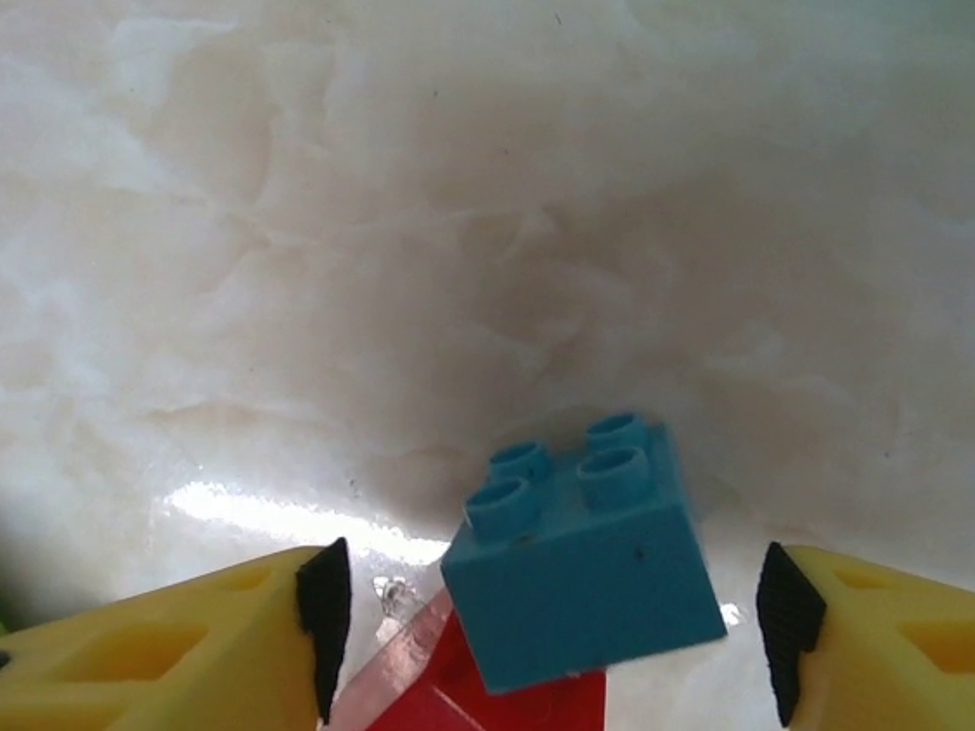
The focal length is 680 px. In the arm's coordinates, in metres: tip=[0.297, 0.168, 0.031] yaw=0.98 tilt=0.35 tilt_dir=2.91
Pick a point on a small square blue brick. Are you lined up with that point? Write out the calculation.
Small square blue brick: at (586, 567)
Spot straight below the gripper: (553, 580)
Offset right in the image ≈ 0.005 m
Offset up in the image ≈ 0.007 m
Image right, in the arm's axes = (cos(yaw), sin(yaw)) = (cos(0.98), sin(0.98)) = (0.557, 0.830)
Image up, in the arm's axes = (-sin(yaw), cos(yaw)) = (-0.830, 0.557)
Move = offset right × image right + offset up × image up = 0.005 × (0.557, 0.830) + 0.007 × (-0.830, 0.557) = (-0.003, 0.008) m
Goal = tip + move = (0.297, 0.168) + (-0.003, 0.008) = (0.294, 0.176) m
Length of the move = √((-0.003)² + 0.008²) = 0.009 m
Lined up (within 0.02 m)? 0.009 < 0.02, so yes
